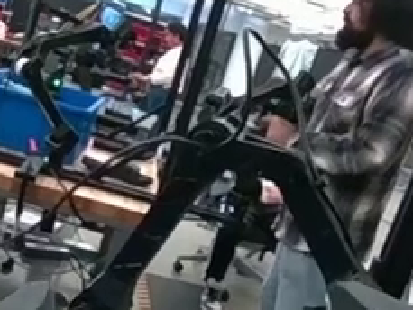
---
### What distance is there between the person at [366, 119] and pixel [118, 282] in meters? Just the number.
1.17

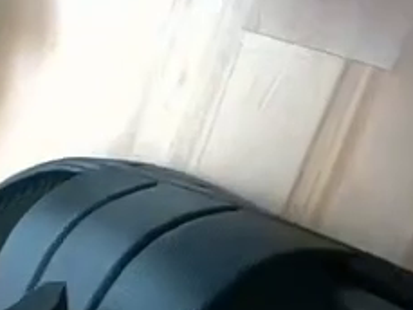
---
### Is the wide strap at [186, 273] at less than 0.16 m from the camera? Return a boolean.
True

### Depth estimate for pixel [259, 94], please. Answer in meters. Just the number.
0.16

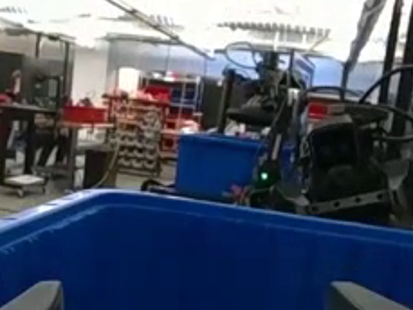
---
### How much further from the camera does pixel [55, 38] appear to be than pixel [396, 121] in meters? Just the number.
5.41

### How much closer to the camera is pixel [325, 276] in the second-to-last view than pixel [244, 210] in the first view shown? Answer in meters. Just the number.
1.97

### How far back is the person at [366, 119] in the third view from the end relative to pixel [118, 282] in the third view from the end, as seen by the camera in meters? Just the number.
1.00

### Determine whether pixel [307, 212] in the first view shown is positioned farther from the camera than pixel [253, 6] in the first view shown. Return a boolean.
False

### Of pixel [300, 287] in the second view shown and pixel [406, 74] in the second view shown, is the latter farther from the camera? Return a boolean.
True

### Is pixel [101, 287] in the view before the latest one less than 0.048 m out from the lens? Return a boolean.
False

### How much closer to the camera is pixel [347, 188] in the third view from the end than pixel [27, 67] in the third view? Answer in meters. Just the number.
4.36

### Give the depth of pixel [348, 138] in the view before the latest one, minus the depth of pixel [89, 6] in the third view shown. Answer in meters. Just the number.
-5.81

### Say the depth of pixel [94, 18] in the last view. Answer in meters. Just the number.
6.00

